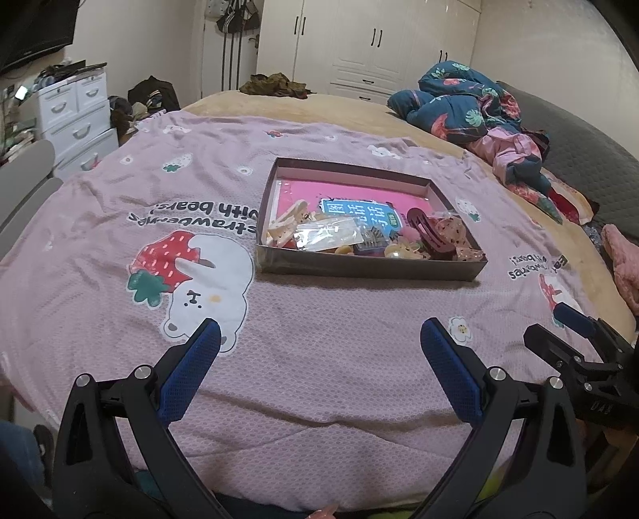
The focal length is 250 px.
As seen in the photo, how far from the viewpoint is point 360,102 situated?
1.40 meters

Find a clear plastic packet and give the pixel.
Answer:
[331, 236]

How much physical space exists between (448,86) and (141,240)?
1.52m

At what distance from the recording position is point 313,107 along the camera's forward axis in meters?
1.02

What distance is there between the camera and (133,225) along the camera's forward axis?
0.28 m

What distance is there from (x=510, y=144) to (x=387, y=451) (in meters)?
1.15

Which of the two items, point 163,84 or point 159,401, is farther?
point 163,84

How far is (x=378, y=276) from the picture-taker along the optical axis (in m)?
0.28

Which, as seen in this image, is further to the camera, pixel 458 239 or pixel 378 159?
pixel 378 159

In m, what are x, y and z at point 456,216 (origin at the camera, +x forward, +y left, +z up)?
(0.367, -0.232, 0.065)

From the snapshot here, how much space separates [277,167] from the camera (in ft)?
1.35

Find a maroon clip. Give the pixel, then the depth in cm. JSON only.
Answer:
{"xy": [429, 234], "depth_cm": 32.4}

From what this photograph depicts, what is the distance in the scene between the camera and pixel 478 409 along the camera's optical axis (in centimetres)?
5.4

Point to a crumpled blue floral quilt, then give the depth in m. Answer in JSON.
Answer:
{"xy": [471, 104], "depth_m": 0.895}

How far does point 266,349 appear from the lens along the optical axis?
0.20m

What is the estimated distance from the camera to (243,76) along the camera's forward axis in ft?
8.10

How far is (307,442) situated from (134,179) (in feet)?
1.59

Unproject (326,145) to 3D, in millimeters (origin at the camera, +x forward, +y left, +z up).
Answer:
(555, -18, 263)

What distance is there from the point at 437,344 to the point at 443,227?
0.29 meters

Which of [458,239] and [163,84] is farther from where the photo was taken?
[163,84]

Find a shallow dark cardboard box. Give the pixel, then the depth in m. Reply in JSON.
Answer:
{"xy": [371, 268], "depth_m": 0.269}

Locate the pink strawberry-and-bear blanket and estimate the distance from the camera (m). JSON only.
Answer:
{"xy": [319, 359], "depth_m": 0.199}
